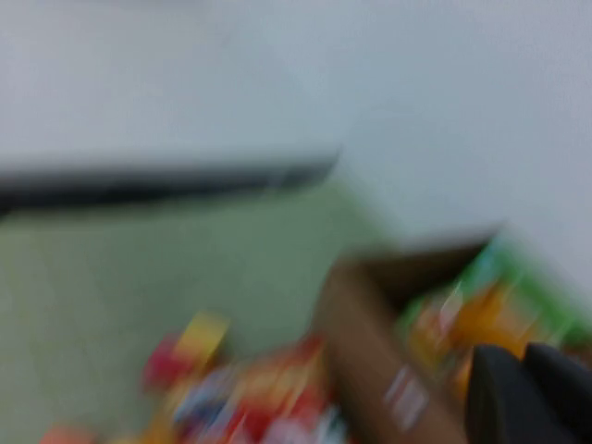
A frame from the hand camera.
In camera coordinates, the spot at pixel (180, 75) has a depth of 82.8cm.
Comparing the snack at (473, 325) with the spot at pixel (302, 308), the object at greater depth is the spot at pixel (302, 308).
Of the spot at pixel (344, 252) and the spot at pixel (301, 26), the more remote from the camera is the spot at pixel (301, 26).
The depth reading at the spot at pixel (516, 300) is 53.6cm.
